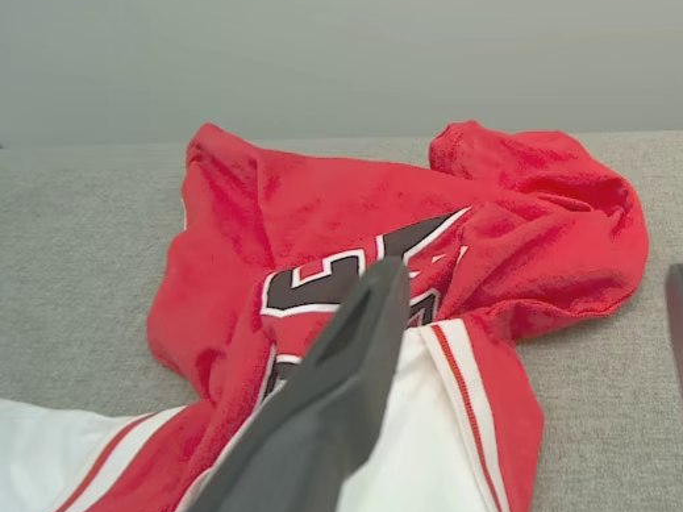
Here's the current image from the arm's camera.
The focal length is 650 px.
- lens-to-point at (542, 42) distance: 57 centimeters
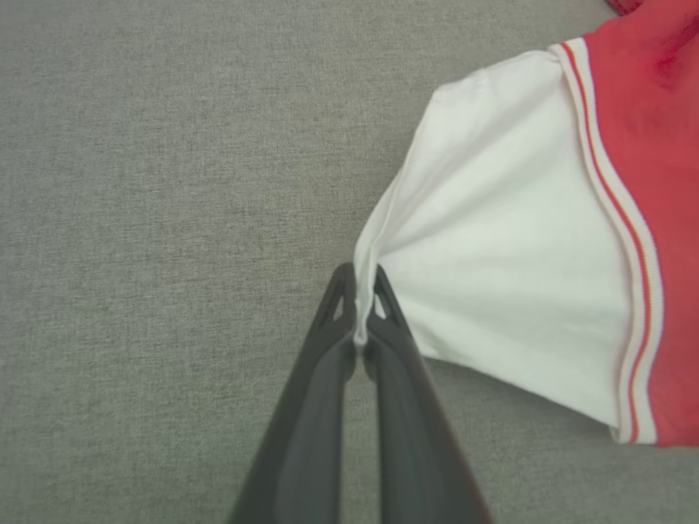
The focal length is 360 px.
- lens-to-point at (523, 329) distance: 14 centimeters
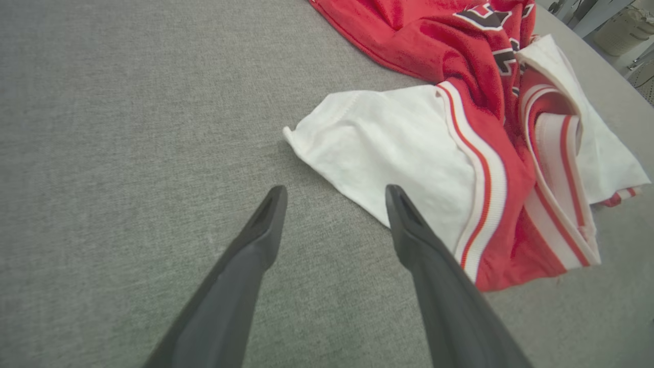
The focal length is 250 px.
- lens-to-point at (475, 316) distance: 5 centimeters
